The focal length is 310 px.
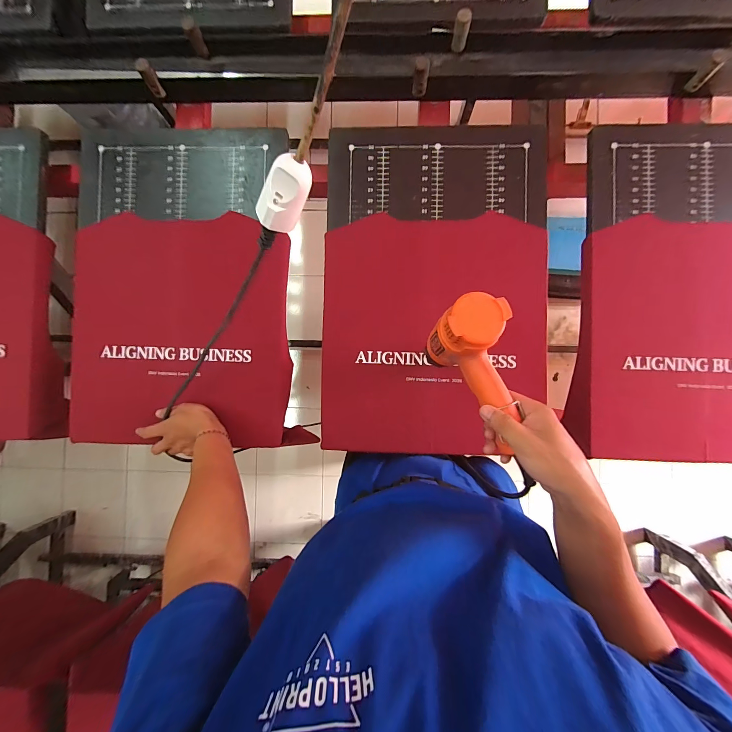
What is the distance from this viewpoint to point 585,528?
31.2 cm

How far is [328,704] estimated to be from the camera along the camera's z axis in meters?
0.186

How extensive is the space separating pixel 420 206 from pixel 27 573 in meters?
2.403

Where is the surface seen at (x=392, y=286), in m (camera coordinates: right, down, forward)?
(0.049, -0.147, 0.578)

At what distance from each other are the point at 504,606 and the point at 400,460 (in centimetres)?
31.8

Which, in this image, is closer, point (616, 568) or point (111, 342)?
point (616, 568)

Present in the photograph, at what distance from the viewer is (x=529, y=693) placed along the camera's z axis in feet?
0.616

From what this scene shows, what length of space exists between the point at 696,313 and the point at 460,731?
2.325 feet

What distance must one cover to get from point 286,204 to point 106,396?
22.02 inches

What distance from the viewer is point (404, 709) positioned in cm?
18.1

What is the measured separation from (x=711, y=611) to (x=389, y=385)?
1915mm

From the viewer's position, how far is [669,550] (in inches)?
51.06

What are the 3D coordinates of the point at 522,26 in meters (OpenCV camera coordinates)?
(0.290, -0.630, 0.574)

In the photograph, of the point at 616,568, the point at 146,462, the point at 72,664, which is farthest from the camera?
the point at 146,462

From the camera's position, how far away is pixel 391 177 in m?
0.575

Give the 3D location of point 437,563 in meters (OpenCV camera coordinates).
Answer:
(0.069, 0.190, 0.297)

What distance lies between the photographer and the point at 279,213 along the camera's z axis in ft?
0.978

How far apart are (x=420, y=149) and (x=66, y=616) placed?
1.841m

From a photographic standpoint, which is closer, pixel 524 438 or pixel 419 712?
pixel 419 712

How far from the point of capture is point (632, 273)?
0.547m

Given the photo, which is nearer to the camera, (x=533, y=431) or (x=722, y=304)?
(x=533, y=431)

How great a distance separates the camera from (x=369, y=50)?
596mm

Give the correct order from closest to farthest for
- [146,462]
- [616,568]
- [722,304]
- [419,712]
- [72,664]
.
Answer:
[419,712] → [616,568] → [722,304] → [72,664] → [146,462]
